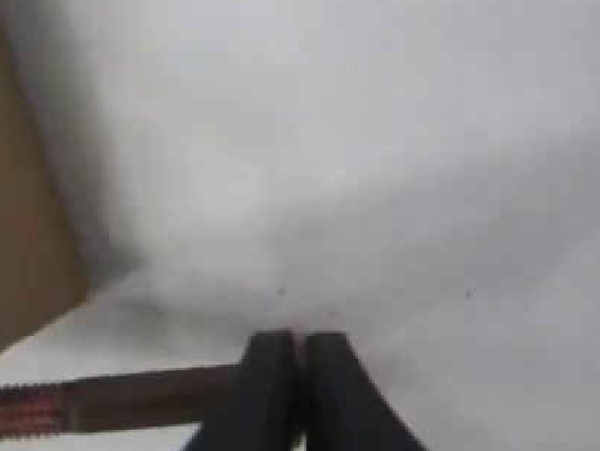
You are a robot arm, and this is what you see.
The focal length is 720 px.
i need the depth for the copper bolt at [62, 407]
Roughly 13.2 centimetres.
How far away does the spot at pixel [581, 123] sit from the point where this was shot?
Roughly 13.3 centimetres.
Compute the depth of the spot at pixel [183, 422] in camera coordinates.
Roughly 13.8 centimetres.
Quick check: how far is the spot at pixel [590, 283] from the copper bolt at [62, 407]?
Roughly 9.9 centimetres.
